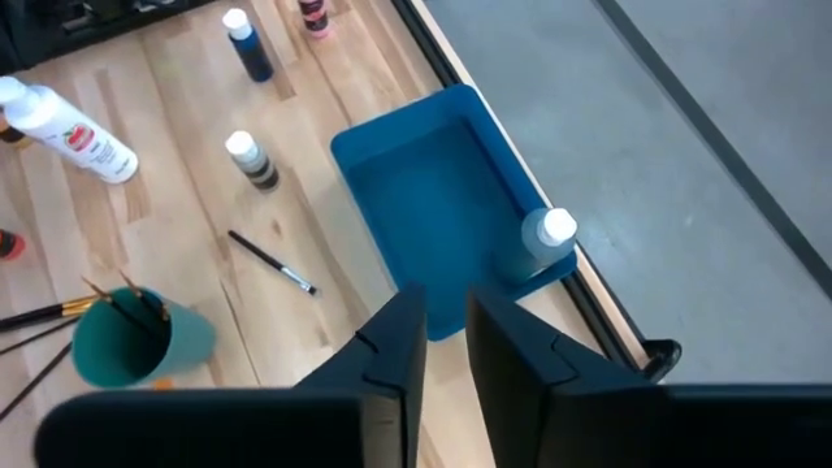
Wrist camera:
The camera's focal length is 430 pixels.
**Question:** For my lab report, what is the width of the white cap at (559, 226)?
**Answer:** 0.032 meters.

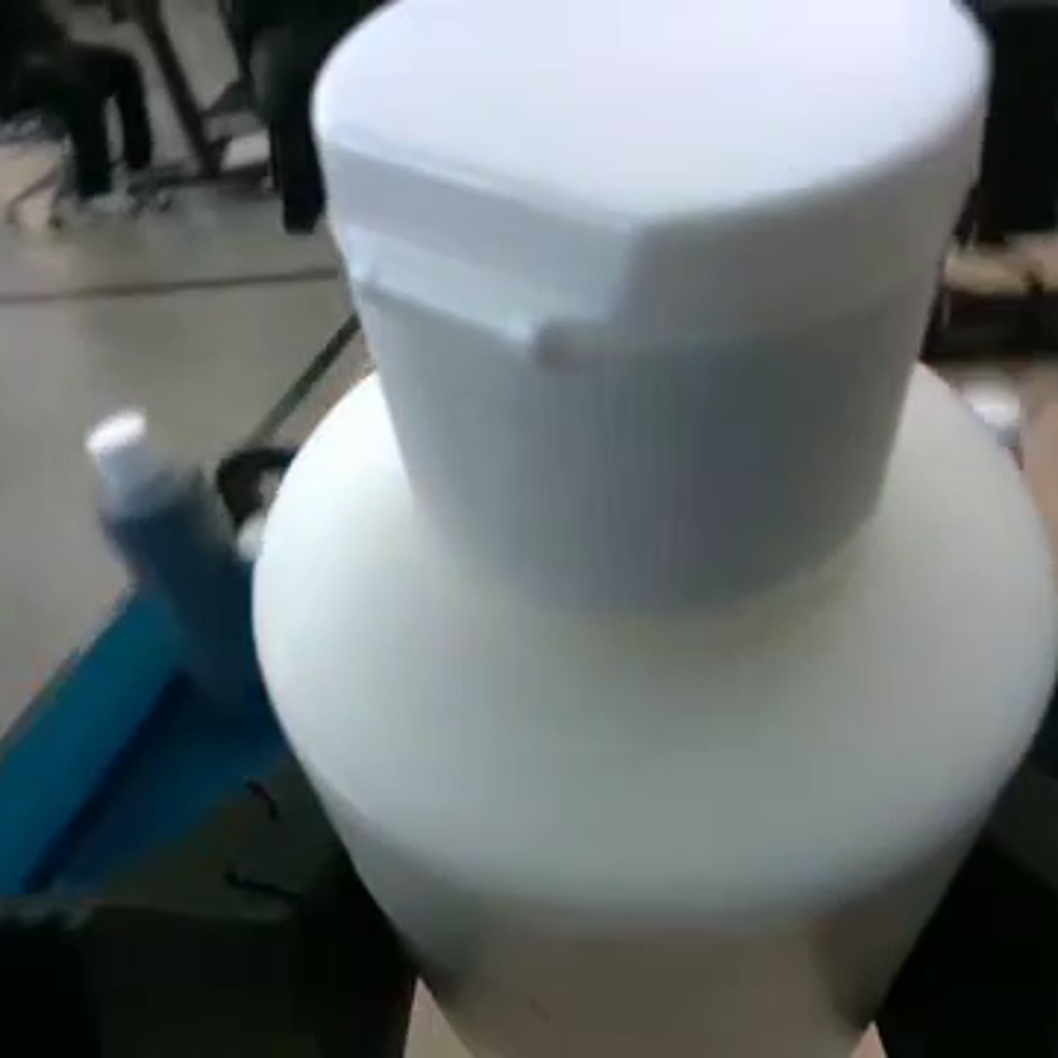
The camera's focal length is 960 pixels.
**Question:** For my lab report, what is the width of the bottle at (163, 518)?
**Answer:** 0.046 meters.

